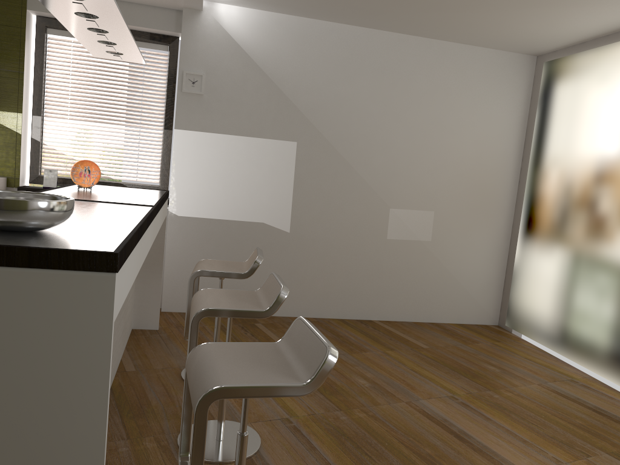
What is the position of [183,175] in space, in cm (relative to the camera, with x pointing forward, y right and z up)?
(476, -112, 50)

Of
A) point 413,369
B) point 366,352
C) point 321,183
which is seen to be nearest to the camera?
point 413,369

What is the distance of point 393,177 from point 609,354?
7.68 ft

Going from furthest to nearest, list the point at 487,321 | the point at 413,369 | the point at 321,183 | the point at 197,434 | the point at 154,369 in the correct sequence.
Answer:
the point at 487,321
the point at 321,183
the point at 413,369
the point at 154,369
the point at 197,434

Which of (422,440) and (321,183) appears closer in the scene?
(422,440)

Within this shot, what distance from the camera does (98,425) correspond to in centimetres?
145

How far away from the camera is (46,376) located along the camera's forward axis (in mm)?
1407

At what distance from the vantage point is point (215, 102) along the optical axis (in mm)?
4736

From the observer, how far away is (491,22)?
4403 millimetres

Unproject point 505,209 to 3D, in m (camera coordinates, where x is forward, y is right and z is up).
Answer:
(5.47, 1.99, 0.24)

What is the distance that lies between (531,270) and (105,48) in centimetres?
412

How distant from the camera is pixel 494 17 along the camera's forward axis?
4.26 meters

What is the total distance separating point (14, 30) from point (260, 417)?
3739 mm

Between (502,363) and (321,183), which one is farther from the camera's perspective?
(321,183)

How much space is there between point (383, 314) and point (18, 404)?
13.9ft

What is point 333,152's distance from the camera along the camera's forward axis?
5018 millimetres

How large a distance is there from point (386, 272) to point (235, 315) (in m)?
3.05

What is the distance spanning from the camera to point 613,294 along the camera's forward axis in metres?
4.13

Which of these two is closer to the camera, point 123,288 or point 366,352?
point 123,288

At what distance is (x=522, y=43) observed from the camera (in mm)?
4914

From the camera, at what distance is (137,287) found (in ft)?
14.0

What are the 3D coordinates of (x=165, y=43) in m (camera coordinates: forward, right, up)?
(4.84, -1.30, 1.70)

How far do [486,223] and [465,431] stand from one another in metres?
2.80
